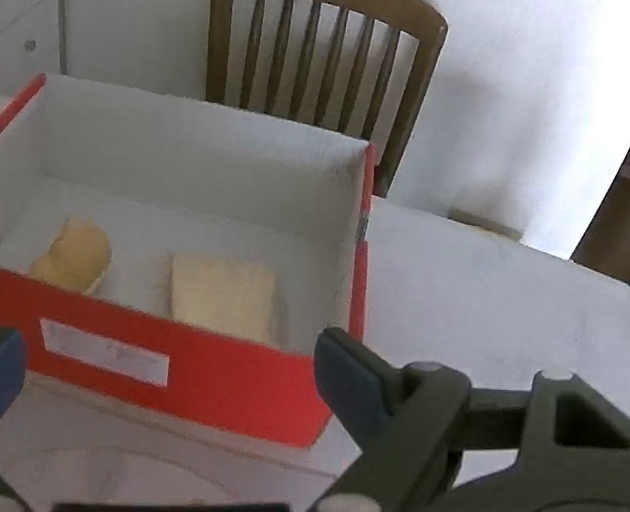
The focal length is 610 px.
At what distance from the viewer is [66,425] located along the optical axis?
13.80 inches

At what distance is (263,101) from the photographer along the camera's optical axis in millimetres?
1223

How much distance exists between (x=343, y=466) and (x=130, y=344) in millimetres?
162

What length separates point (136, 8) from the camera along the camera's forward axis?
1134 millimetres

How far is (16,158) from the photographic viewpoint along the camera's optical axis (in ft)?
1.399

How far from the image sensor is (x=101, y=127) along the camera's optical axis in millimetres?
467

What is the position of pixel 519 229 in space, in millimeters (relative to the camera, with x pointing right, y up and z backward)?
(493, 53, -1389)

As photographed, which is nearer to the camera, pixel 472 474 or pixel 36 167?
pixel 472 474

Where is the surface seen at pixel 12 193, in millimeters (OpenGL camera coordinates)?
(-240, 49, -439)

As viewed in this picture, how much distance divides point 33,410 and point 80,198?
212mm

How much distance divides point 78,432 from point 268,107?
970 millimetres

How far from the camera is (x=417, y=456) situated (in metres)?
0.075

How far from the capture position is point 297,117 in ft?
4.034

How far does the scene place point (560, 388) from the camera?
9.2 cm

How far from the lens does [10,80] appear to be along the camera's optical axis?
100.3cm

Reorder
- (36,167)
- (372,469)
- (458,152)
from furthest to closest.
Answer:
(458,152) → (36,167) → (372,469)

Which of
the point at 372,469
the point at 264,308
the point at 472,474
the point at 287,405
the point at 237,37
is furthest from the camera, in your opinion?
the point at 237,37

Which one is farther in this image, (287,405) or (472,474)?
(472,474)

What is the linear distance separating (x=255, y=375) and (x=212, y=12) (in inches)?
36.75

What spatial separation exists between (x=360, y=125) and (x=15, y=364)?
1.136m

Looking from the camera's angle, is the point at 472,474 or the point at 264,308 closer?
the point at 472,474

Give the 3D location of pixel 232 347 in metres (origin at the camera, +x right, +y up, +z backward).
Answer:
(-0.041, -0.047, -0.304)

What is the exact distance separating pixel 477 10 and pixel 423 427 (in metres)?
1.132
